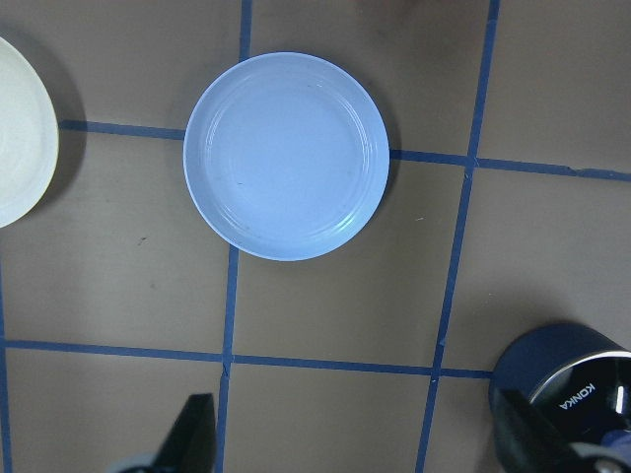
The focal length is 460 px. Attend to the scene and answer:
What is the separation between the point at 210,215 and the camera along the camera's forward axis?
1.527ft

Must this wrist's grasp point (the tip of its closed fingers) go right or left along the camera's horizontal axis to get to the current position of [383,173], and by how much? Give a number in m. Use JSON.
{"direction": "right", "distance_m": 0.055}

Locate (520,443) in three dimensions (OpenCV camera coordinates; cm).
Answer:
(5.7, 5.8, 12.9)

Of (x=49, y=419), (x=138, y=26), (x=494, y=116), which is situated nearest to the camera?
(x=138, y=26)

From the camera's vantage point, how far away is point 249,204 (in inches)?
18.76

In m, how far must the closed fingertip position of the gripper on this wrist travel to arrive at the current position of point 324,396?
0.396

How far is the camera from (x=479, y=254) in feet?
1.659

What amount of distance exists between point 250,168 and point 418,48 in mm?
206

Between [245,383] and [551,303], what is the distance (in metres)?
0.362

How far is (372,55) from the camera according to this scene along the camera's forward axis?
0.456 meters

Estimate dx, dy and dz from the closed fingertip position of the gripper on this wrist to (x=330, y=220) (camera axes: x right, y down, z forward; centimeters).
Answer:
(0.2, -7.5, 32.3)

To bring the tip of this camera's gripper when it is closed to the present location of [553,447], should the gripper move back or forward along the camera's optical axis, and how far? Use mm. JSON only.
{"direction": "back", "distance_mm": 47}

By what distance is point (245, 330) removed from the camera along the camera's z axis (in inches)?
20.20

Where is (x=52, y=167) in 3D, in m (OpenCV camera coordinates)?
(-0.258, -0.068, 0.446)

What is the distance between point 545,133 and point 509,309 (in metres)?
0.197

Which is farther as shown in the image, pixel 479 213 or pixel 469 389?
pixel 469 389

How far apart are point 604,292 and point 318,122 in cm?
37.7

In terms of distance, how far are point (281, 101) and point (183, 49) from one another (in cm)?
10.7

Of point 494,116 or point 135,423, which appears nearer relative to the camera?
point 494,116

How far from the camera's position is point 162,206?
48.0cm

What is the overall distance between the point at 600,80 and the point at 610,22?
5.6 centimetres

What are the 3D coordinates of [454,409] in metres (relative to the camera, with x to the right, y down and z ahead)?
(0.162, 0.206, 0.545)

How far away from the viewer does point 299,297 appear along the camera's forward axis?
50.8 cm

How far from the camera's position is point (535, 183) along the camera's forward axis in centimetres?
49.1

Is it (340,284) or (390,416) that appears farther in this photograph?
(390,416)

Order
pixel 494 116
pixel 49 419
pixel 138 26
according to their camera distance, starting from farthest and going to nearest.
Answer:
1. pixel 49 419
2. pixel 494 116
3. pixel 138 26

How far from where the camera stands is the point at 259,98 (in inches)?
17.80
